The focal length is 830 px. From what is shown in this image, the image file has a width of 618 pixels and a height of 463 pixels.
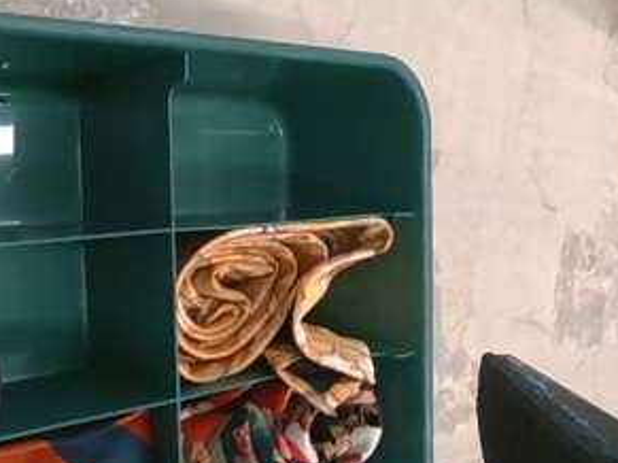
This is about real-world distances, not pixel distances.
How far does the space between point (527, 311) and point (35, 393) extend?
1.174ft

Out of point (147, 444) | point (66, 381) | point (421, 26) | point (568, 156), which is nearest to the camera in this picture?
point (147, 444)

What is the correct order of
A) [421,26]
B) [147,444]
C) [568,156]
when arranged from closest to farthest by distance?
[147,444] < [421,26] < [568,156]

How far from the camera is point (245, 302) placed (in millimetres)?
320

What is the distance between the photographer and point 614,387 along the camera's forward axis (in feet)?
2.111

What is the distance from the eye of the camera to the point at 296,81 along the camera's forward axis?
34.9 cm

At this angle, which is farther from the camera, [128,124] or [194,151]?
[194,151]

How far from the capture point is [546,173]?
56.4 cm

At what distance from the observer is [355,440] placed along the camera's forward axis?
0.347 meters

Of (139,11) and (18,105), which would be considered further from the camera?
(139,11)

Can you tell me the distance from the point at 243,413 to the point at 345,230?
0.090 meters

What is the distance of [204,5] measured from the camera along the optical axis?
14.58 inches

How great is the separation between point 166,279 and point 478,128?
0.930 ft

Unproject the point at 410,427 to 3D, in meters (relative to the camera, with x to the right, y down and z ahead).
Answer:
(0.044, 0.085, 0.359)

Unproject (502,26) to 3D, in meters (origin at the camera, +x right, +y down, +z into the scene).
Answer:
(0.121, -0.129, 0.524)

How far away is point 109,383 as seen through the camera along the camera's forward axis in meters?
0.306

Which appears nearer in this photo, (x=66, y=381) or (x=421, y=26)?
(x=66, y=381)

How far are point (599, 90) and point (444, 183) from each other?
0.627 feet

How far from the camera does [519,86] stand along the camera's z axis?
0.538 metres

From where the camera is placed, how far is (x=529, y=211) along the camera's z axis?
1.818 ft

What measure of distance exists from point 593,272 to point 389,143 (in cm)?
31.4

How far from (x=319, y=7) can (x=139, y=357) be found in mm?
208

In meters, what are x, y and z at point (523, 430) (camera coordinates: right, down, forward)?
(0.031, 0.029, 0.122)
